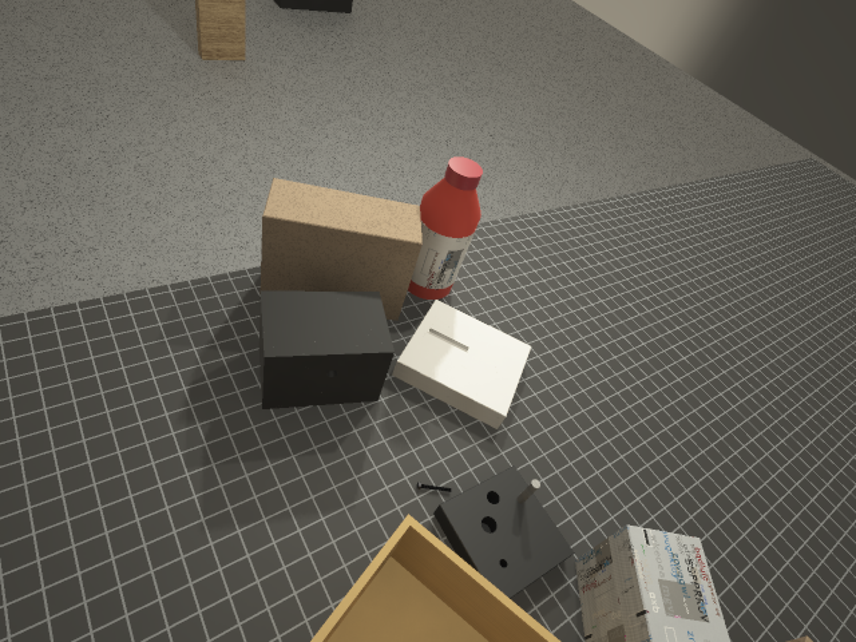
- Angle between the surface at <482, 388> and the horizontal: 0 deg
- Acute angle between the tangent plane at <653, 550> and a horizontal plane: 0 deg
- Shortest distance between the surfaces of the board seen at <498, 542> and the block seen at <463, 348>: 1.6 inches
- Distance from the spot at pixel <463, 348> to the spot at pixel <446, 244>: 3.7 inches
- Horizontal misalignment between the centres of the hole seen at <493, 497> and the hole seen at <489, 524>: 0.8 inches
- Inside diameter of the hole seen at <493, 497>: 0.4 inches
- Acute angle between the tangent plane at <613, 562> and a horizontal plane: 90 deg
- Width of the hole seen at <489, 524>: 0.4 inches
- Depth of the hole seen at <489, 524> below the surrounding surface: 0.5 inches
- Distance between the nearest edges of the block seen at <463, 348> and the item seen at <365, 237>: 0.9 inches
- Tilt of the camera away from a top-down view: 45 deg
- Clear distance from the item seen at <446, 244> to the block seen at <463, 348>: 0.7 inches
